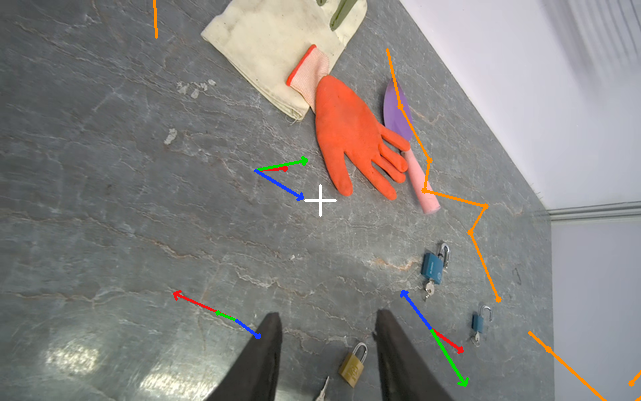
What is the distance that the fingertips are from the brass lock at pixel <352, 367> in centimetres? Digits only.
21.0
